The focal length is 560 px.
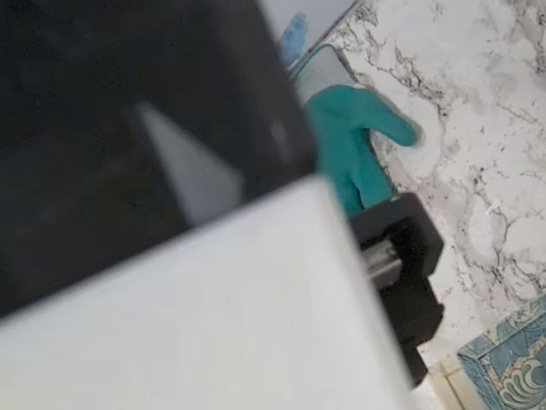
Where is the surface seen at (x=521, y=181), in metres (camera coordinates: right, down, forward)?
(0.193, -0.016, 0.431)

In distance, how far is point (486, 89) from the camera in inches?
19.02

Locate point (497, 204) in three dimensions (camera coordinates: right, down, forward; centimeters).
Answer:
(17.7, 0.1, 43.7)

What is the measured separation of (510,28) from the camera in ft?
1.611

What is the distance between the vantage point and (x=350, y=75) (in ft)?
1.938

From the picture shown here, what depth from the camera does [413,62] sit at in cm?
54.5

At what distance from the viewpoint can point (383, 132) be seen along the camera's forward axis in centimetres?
52.1

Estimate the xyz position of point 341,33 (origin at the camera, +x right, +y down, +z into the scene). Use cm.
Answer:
(7.5, -16.3, 62.2)

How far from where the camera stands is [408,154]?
1.669ft

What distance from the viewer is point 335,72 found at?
1.963 ft

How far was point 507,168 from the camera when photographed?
44.3 cm

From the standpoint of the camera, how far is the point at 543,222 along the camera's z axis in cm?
40.8
